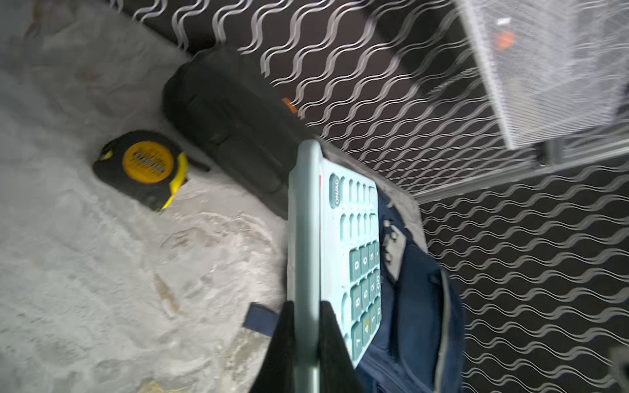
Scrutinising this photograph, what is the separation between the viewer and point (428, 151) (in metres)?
0.624

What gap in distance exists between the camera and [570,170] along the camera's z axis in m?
0.640

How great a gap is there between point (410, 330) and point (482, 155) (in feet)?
1.781

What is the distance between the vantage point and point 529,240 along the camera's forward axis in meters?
0.659

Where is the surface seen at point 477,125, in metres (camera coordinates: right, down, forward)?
(0.409, -0.147, 0.540)

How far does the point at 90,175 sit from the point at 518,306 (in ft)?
3.223

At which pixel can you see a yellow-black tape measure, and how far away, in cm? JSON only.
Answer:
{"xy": [143, 168], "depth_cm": 22.9}

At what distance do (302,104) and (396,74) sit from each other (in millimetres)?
184

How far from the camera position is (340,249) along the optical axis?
11.8 centimetres

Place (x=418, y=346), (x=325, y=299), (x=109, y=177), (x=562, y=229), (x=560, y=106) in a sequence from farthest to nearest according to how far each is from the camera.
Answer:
(x=562, y=229) > (x=418, y=346) > (x=560, y=106) > (x=109, y=177) > (x=325, y=299)

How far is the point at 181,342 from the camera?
0.232 metres

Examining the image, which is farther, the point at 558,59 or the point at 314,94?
the point at 314,94

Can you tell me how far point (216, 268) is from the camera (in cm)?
27.6

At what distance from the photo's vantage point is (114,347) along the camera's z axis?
19.8cm

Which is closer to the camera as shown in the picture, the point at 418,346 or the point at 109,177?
the point at 109,177

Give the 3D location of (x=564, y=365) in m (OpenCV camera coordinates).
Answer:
(0.637, 0.415, 0.552)

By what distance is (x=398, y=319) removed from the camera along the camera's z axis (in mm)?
368

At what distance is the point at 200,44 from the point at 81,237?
29.4 centimetres
